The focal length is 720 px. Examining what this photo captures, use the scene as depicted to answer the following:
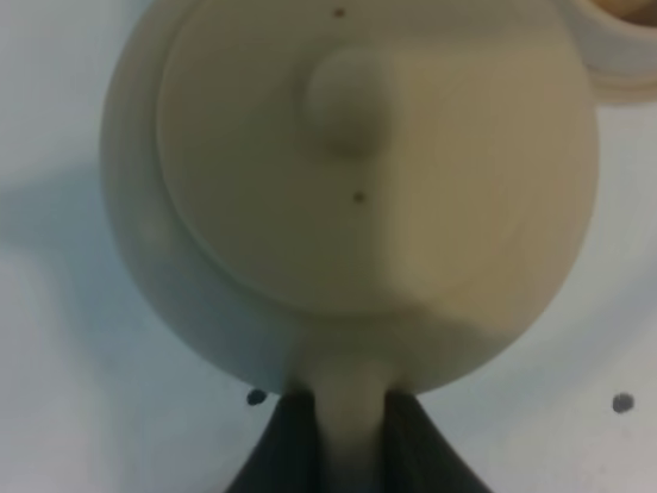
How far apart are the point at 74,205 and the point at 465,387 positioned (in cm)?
15.5

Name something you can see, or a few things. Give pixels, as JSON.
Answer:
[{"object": "squat matte-beige teapot", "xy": [350, 153]}]

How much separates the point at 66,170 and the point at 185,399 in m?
0.096

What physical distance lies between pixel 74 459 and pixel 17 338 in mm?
49

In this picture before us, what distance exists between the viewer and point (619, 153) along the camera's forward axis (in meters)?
0.233

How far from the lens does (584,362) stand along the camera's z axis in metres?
0.230

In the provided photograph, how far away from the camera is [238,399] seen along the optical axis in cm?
25.1

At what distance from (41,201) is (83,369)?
0.212 ft

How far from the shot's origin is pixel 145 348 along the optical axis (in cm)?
25.9

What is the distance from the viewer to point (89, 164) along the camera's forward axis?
267mm

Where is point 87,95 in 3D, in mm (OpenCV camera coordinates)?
(-90, -56, 270)

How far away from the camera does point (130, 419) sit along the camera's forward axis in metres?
0.257

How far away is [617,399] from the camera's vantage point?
22.8 cm

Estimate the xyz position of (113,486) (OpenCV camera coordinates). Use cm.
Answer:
(-7.6, 8.4, 25.6)

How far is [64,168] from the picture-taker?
0.884 feet
